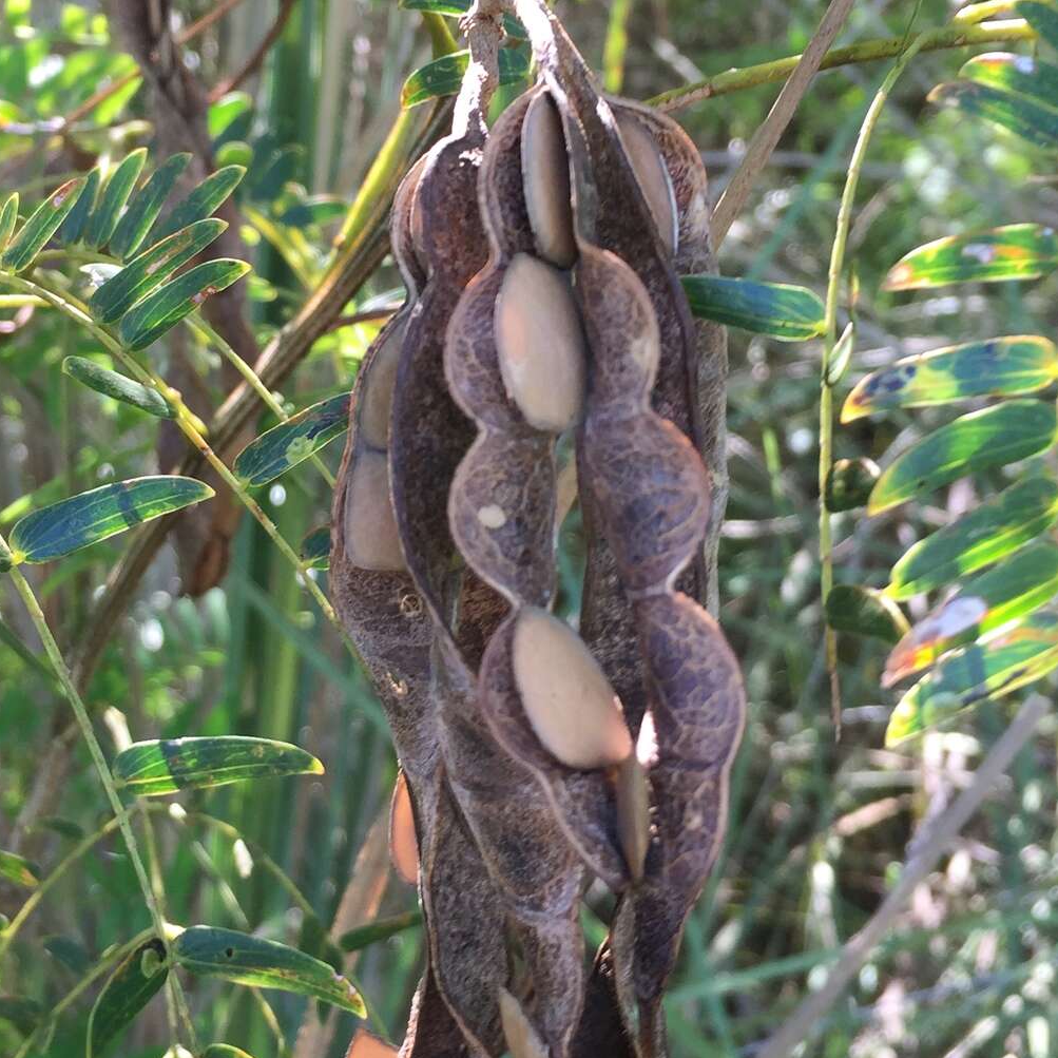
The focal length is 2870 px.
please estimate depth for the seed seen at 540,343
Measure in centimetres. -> Around 17.9cm.
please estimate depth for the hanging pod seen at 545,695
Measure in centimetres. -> Around 17.5cm.
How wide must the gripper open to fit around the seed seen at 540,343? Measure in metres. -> About 0.005m.
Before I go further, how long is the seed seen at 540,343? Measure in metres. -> Approximately 0.011m.
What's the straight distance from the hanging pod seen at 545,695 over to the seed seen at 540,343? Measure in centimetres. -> I'd say 2.2cm.
